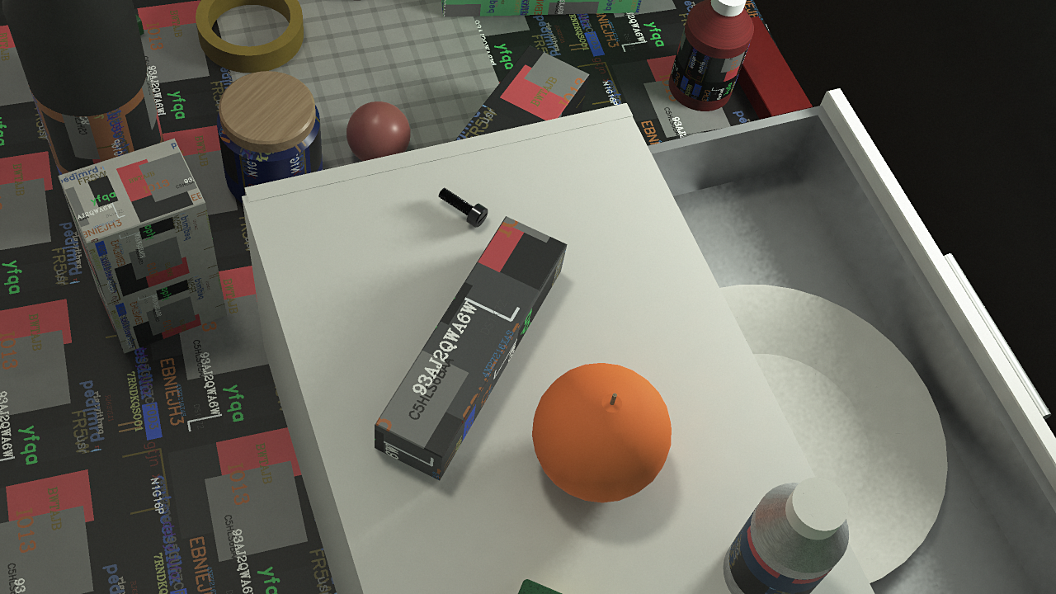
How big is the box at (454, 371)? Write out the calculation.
Actual size: about 17.6 cm
Opposite edges: (402, 461), (536, 230)
Size in the image = sqrt((536 - 402)^2 + (461 - 230)^2) = 267 px
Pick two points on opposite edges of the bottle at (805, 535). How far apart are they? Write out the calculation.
Actual size: about 6.3 cm
Opposite edges: (737, 535), (848, 535)
Size in the image = 848 - 737 = 111 px
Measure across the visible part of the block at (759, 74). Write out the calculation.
Actual size: about 5.1 cm
Opposite edges: (741, 86), (785, 60)
Size in the image = sqrt((785 - 741)^2 + (86 - 60)^2) = 51 px
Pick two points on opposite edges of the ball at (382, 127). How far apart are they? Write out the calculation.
Actual size: about 5.4 cm
Opposite edges: (347, 136), (407, 122)
Size in the image = sqrt((407 - 347)^2 + (136 - 122)^2) = 62 px
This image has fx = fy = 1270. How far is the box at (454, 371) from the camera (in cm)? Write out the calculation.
Distance from the camera = focal length * actual size / size in the image = 1270 * 17.6 / 267 = 83.7 cm
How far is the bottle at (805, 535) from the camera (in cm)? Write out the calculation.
Distance from the camera = focal length * actual size / size in the image = 1270 * 6.3 / 111 = 72.1 cm
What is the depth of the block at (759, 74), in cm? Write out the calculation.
Distance from the camera = focal length * actual size / size in the image = 1270 * 5.1 / 51 = 127.0 cm
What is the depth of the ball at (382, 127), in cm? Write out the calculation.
Distance from the camera = focal length * actual size / size in the image = 1270 * 5.4 / 62 = 110.6 cm
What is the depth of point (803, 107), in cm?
120.6
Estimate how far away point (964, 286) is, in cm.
94.5
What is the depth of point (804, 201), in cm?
102.9
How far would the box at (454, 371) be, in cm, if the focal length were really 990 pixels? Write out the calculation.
Distance from the camera = focal length * actual size / size in the image = 990 * 17.6 / 267 = 65.3 cm
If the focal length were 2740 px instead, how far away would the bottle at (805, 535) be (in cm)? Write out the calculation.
Distance from the camera = focal length * actual size / size in the image = 2740 * 6.3 / 111 = 155.5 cm
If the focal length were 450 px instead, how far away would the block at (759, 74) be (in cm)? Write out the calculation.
Distance from the camera = focal length * actual size / size in the image = 450 * 5.1 / 51 = 45.0 cm
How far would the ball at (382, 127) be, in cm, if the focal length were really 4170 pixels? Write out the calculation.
Distance from the camera = focal length * actual size / size in the image = 4170 * 5.4 / 62 = 363.2 cm
